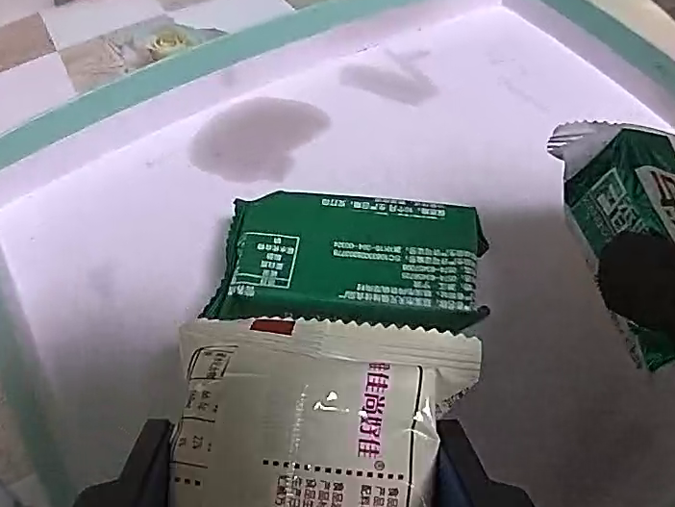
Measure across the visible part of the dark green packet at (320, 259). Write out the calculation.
True size: about 7.1 cm
Opposite edges: (225, 253), (477, 269)
Apparent size = sqrt((477 - 225)^2 + (269 - 253)^2) = 253 px
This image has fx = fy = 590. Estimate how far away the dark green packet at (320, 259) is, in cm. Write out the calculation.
Depth = focal length * true size / apparent size = 590 * 7.1 / 253 = 16.6 cm
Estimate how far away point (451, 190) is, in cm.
21.2
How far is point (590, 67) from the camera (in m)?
0.259
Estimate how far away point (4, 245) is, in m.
0.202
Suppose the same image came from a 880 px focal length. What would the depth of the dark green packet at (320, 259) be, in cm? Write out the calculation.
Depth = focal length * true size / apparent size = 880 * 7.1 / 253 = 24.7 cm
